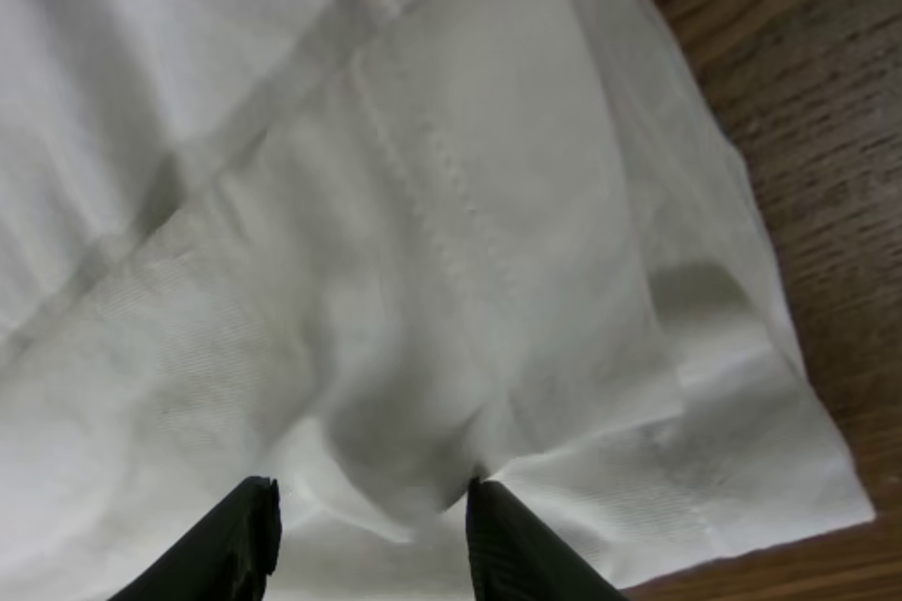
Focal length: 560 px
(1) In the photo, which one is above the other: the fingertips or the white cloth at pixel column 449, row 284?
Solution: The white cloth at pixel column 449, row 284.
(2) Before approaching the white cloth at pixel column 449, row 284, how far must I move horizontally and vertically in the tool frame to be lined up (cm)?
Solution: Right by 1.3 centimeters and up by 3.3 centimeters.
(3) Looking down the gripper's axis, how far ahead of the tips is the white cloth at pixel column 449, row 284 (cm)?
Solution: Roughly 1.8 centimeters.
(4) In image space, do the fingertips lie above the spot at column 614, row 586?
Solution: Yes.
